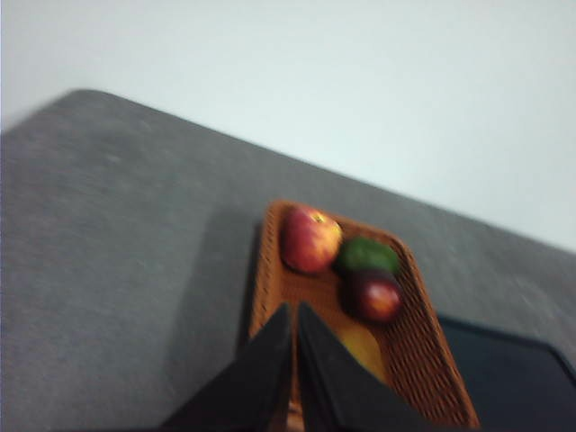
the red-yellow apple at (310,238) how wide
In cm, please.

7.0 centimetres wide.

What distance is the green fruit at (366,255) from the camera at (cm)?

Around 48.4 centimetres.

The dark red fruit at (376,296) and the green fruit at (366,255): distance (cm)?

Just about 6.8 centimetres.

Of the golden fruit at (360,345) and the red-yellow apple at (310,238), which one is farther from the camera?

The red-yellow apple is further.

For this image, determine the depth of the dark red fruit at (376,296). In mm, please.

Its depth is about 428 millimetres.

